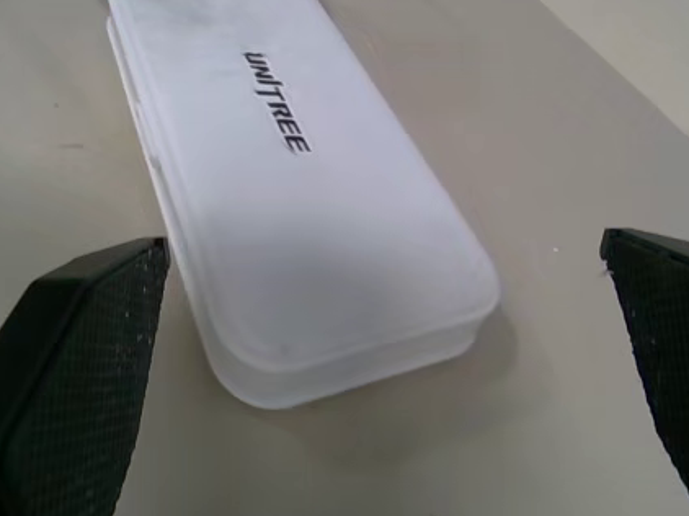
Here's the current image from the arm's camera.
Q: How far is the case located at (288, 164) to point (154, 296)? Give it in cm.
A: 9.0 centimetres
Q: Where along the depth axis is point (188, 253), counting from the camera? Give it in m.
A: 0.159 metres
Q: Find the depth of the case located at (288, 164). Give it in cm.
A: 18.1 centimetres
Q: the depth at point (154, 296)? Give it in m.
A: 0.098 metres
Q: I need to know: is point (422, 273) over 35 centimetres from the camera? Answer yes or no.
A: No
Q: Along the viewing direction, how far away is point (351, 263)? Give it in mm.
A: 163 millimetres
